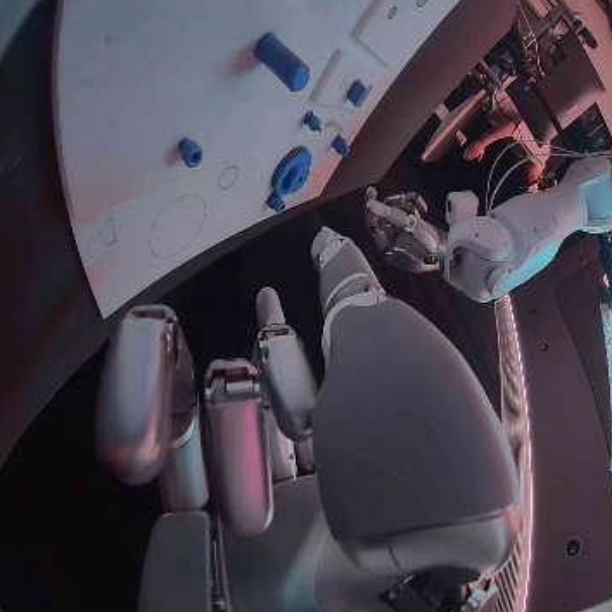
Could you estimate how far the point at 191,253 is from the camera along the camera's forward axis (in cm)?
25.2

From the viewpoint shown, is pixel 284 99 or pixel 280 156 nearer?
pixel 284 99

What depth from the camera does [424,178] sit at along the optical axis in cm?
208.3

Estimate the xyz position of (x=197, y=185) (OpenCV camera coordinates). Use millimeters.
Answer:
(-97, -86, 190)

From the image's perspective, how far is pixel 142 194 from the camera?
14.6cm

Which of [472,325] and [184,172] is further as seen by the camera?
[472,325]

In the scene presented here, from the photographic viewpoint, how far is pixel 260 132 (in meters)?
0.19

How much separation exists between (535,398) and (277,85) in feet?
6.55

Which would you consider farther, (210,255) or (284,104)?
(210,255)

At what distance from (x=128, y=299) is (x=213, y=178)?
0.424 feet

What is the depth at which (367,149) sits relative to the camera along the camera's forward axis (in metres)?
0.45

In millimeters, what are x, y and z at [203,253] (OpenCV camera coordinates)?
(-129, -54, 280)

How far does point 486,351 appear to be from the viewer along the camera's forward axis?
1.56 metres

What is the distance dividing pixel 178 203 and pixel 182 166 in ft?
0.15

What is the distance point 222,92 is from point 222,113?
0.01m

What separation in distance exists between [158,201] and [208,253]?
0.13 m

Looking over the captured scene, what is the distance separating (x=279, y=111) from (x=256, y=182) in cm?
7.7

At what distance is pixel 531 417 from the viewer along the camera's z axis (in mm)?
1030

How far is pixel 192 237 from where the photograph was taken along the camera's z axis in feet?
0.77

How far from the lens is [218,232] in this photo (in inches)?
10.65

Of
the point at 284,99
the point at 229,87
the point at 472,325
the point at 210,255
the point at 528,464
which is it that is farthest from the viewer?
the point at 472,325

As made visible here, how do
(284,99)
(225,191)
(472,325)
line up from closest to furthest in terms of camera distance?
(284,99)
(225,191)
(472,325)

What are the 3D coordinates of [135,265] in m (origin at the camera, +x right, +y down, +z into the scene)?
(-0.158, -0.033, 0.186)
